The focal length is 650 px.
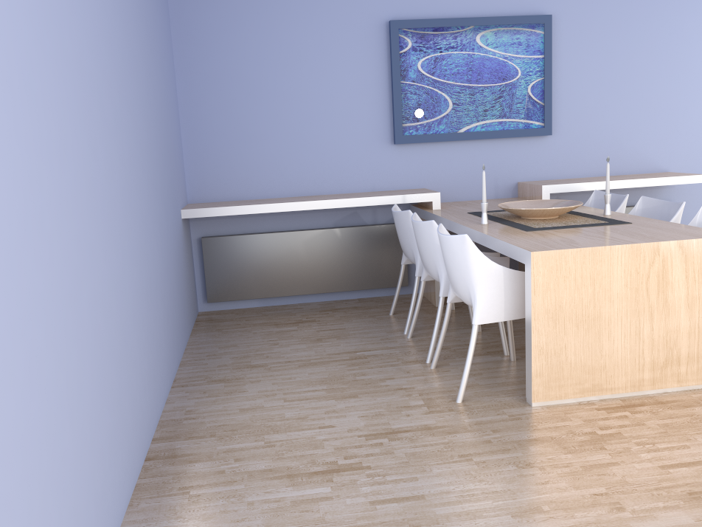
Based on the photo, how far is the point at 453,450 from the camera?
263cm

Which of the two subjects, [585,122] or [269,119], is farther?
[585,122]

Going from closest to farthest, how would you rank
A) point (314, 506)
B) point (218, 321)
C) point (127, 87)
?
point (314, 506) < point (127, 87) < point (218, 321)

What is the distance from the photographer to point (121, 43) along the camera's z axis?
9.37 ft

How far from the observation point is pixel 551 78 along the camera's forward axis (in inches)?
199

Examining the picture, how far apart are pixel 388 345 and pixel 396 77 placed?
2093 millimetres

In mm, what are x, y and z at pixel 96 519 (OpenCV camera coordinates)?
(-756, 761, 1940)

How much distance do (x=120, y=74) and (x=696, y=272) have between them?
2.71 meters

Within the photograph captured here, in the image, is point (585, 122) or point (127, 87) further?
point (585, 122)

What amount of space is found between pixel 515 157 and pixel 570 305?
2.50 m

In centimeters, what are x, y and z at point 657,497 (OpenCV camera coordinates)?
(103, 79, 222)

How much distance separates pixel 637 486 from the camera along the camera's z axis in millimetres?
2293

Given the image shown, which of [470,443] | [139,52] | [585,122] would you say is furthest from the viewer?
[585,122]

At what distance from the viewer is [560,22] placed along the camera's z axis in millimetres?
5055

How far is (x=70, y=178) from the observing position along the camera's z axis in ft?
6.36

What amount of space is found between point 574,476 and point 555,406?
631 mm

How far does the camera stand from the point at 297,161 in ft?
16.3

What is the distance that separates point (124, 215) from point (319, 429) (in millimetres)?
1232

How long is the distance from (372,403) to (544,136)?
9.91ft

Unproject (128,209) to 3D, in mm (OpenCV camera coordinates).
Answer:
(-936, -228, 2742)

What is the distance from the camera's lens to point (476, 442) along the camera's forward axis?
2.68 metres

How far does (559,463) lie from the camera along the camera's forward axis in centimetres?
248
